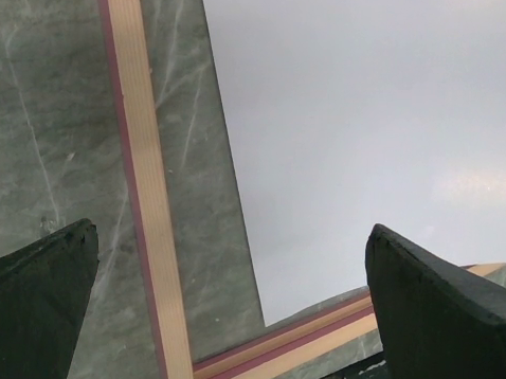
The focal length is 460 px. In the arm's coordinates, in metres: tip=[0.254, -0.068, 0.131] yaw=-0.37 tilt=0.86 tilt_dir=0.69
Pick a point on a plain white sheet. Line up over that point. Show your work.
Plain white sheet: pixel (454, 105)
Where the gripper would land: (139, 181)
Offset right in the image ≈ 0.245 m
Offset up in the image ≈ 0.041 m
Image right, in the arm's axes = (cos(yaw), sin(yaw)) = (cos(-0.37), sin(-0.37)) = (0.932, -0.362)
Image up, in the arm's axes = (-sin(yaw), cos(yaw)) = (0.362, 0.932)
Move = offset right × image right + offset up × image up = 0.245 × (0.932, -0.362) + 0.041 × (0.362, 0.932) = (0.243, -0.050) m
New position = tip + move = (0.254, -0.068) + (0.243, -0.050) = (0.497, -0.118) m
Distance to move = √(0.243² + (-0.050)²) = 0.248 m
Lined up to begin with (within 0.02 m)? 0.248 ≥ 0.02, so no
